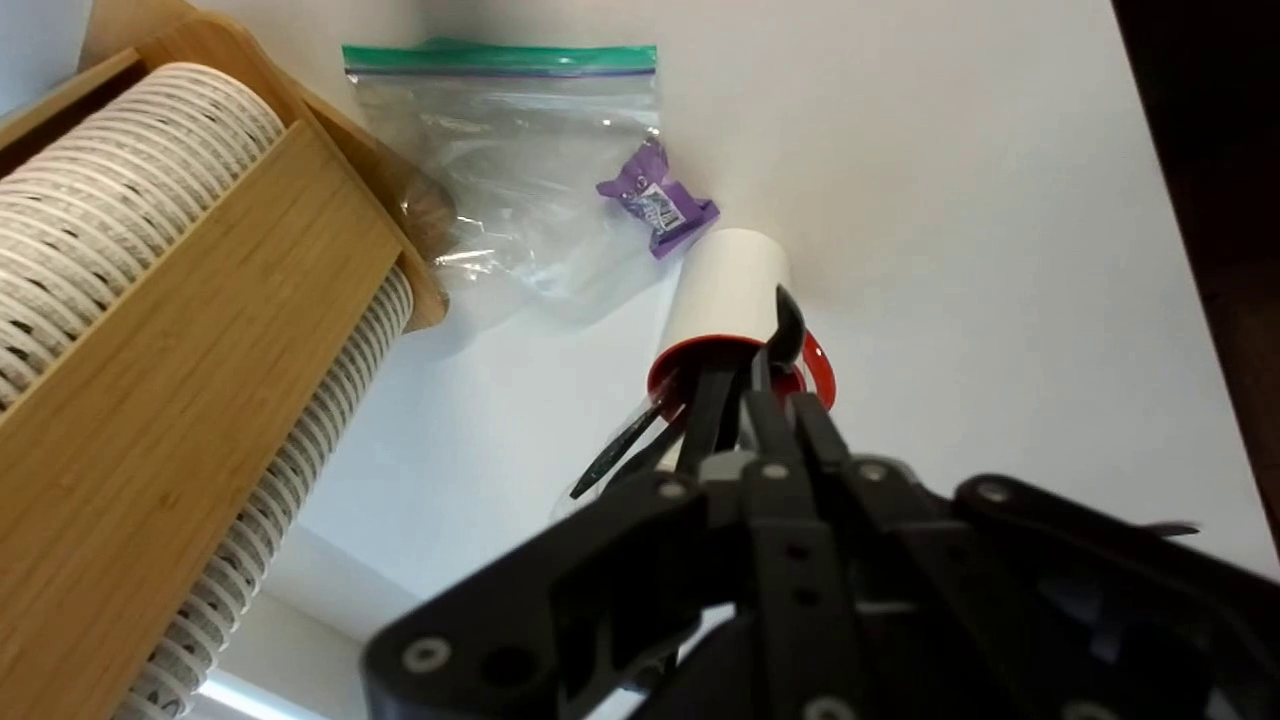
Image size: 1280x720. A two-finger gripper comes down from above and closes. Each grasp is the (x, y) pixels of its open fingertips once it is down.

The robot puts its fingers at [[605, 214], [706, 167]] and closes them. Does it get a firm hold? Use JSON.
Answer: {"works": true}

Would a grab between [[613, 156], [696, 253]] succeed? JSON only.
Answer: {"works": false, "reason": "blocked"}

